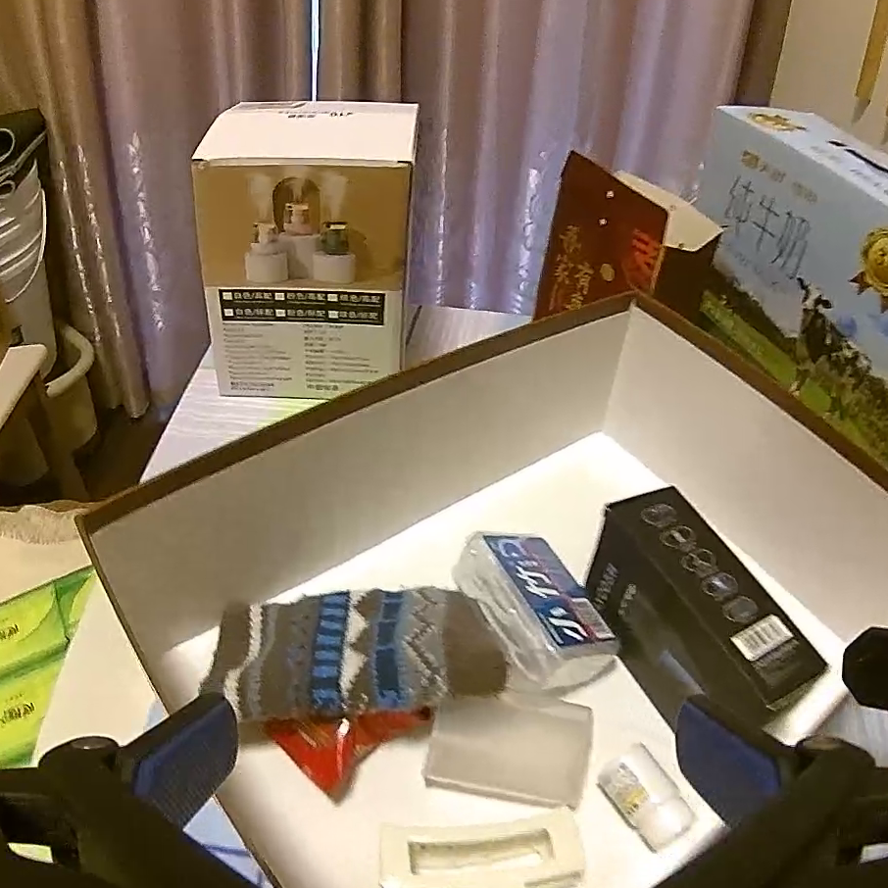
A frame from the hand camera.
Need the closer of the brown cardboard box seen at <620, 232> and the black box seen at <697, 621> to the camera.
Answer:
black box
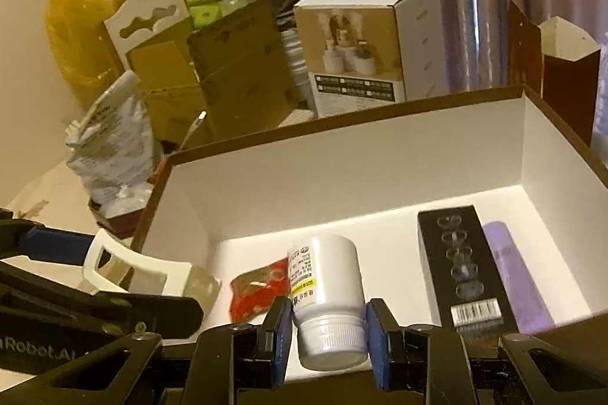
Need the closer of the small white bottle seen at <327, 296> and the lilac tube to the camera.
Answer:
small white bottle
